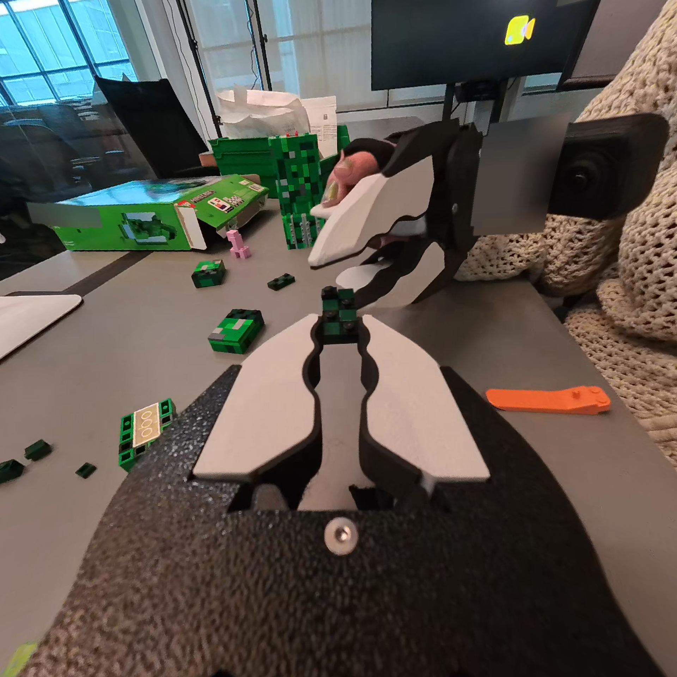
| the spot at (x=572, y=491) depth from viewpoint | 0.155 metres. |
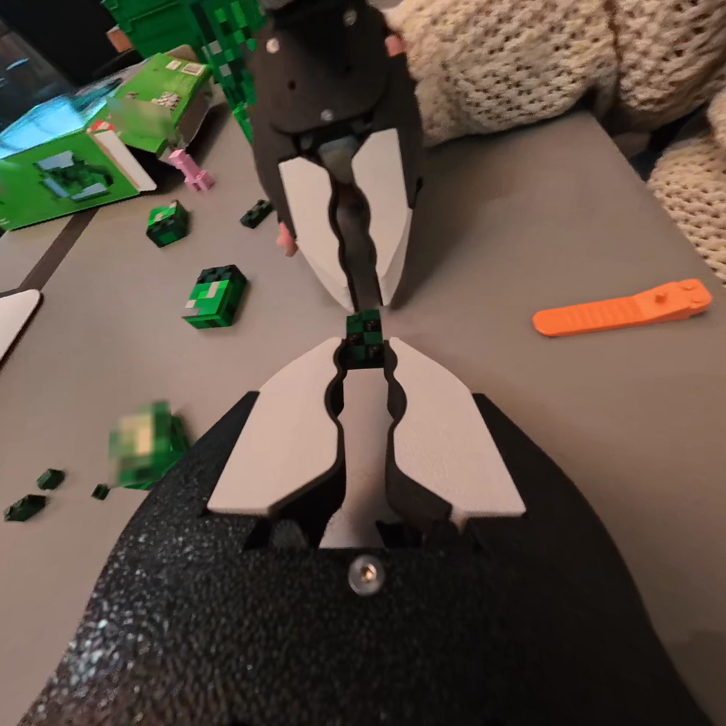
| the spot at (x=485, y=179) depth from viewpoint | 0.239 metres. |
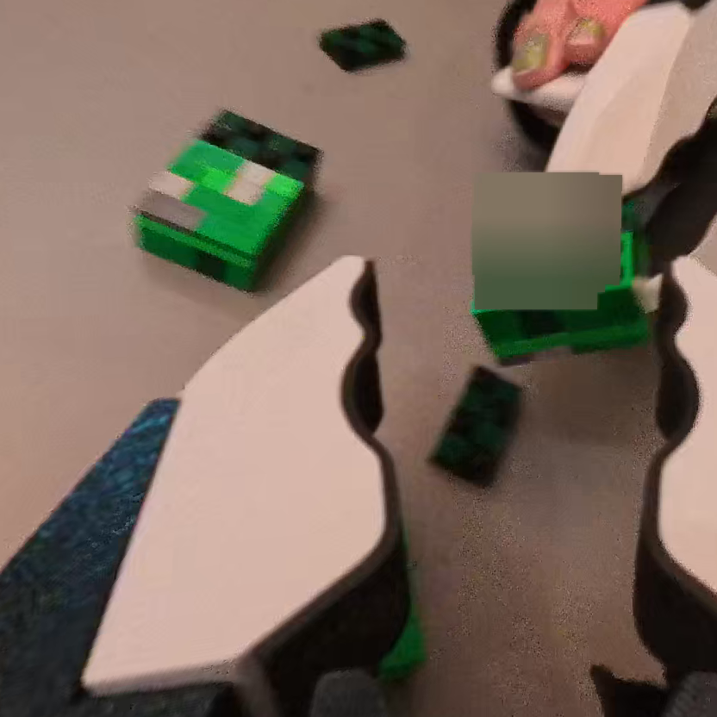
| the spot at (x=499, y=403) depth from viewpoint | 0.194 metres. |
